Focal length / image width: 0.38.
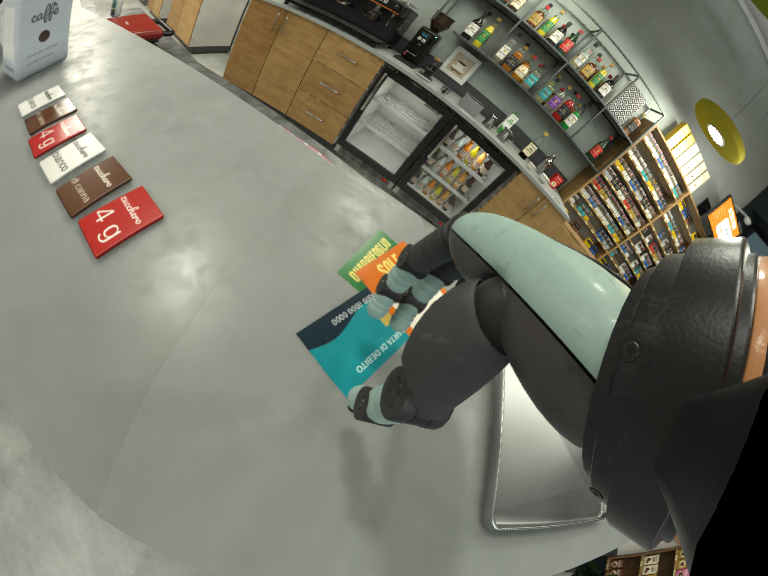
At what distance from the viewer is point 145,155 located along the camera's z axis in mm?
175

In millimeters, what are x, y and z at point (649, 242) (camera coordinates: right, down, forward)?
(2904, -498, 2261)

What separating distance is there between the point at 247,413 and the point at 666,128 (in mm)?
3318

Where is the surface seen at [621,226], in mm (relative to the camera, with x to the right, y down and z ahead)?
(2248, -582, 2104)

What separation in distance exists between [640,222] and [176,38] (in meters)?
5.57

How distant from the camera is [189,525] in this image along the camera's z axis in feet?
0.30

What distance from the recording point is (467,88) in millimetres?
2014

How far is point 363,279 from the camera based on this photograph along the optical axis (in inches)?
9.42

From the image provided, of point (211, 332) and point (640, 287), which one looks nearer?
point (640, 287)

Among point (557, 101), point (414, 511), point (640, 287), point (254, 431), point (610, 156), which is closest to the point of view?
point (640, 287)

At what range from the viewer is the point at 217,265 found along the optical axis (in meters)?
0.18

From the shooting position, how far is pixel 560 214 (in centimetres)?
198.4

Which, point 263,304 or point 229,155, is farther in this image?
point 229,155

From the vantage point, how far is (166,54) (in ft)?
0.80

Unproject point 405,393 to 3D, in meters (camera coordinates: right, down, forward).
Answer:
(0.007, 0.035, 0.092)

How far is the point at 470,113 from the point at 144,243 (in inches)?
85.35

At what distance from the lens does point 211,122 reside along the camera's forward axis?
0.764ft

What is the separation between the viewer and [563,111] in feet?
5.56

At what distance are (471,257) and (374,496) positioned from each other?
0.16m

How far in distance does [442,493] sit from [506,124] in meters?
2.50

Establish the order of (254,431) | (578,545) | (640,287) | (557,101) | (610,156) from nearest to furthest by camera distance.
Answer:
(640,287)
(254,431)
(578,545)
(557,101)
(610,156)

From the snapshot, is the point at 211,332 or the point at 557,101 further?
the point at 557,101

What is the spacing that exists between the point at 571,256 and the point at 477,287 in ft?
0.09
